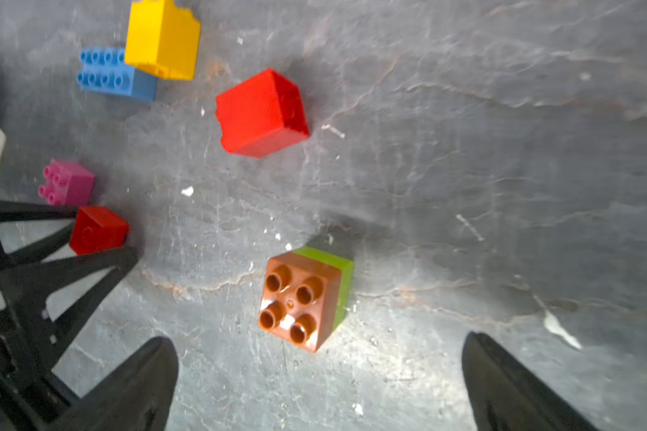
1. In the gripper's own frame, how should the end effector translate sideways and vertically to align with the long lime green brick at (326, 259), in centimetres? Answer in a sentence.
To center the long lime green brick at (326, 259) on the tool axis, the gripper moves 0.3 centimetres right and 2.1 centimetres down.
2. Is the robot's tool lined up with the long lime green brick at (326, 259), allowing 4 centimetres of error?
Yes
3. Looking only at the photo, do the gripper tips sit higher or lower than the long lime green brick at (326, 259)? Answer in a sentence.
The gripper tips are lower in the photo.
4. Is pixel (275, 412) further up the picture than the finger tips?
No.
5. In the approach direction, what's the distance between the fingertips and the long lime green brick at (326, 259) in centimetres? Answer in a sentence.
Along the tool axis, the long lime green brick at (326, 259) sits beyond the tool tip by 6.3 centimetres.
